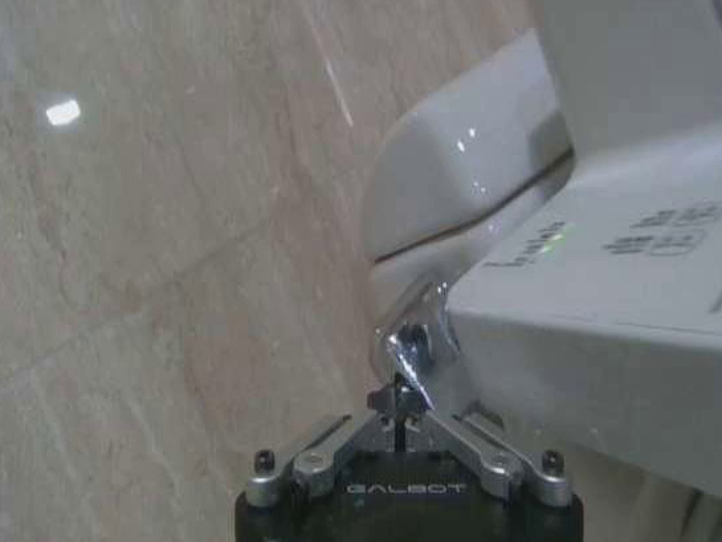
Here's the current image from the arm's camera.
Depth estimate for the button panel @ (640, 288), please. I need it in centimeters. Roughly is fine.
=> It's about 12 cm away.
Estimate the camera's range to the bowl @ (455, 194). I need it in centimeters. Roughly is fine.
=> I'd estimate 24 cm.
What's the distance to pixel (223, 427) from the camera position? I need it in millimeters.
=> Around 296 mm.
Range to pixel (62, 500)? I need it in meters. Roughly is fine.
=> Maybe 0.29 m.
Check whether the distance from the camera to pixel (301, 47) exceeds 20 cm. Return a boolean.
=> True
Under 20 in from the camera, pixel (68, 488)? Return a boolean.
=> True
